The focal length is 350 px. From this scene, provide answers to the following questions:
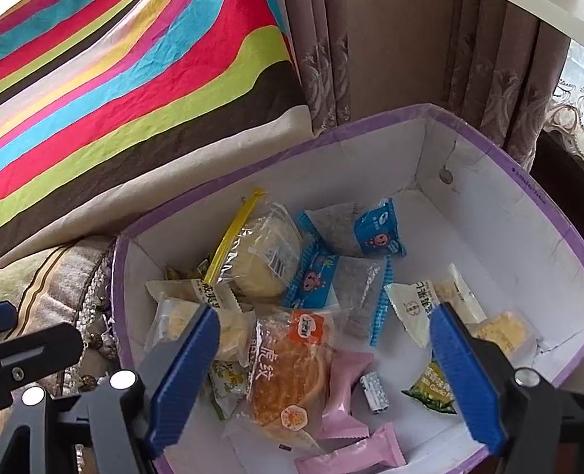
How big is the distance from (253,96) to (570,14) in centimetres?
25.9

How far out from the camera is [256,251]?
260 millimetres

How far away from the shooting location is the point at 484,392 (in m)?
0.067

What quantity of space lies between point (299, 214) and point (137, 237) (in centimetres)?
15.6

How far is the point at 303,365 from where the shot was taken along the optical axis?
24.2 cm

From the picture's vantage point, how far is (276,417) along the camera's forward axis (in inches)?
9.04

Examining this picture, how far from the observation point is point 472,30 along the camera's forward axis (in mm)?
627

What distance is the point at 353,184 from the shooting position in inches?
13.14

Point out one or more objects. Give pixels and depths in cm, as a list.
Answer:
- purple-rimmed cardboard box (540, 195): 21.1 cm
- yellow-zip bag (260, 257): 26.5 cm
- orange tiger-stripe cake pack (291, 369): 24.2 cm
- small silver sweet (375, 391): 25.0 cm
- green pea packet (431, 391): 23.7 cm

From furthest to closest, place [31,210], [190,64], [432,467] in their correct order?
[190,64] > [31,210] > [432,467]

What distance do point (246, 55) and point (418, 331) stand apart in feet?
0.933

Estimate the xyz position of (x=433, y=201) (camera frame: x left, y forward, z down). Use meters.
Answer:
(-0.153, 0.352, -0.038)

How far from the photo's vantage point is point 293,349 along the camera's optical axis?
0.248 m

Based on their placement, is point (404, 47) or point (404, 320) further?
point (404, 47)

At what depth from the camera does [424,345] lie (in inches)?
10.74

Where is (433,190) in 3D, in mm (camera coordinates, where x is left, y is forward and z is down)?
(-150, 345, -49)

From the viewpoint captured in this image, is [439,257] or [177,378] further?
[439,257]

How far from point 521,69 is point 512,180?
18.77 inches
